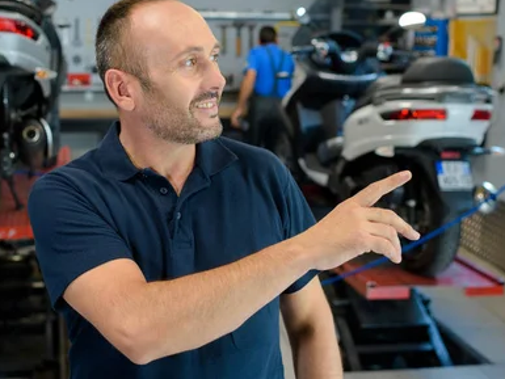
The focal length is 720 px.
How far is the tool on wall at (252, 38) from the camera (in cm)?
828.1
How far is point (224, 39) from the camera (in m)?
8.24
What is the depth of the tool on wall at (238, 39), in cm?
821.9
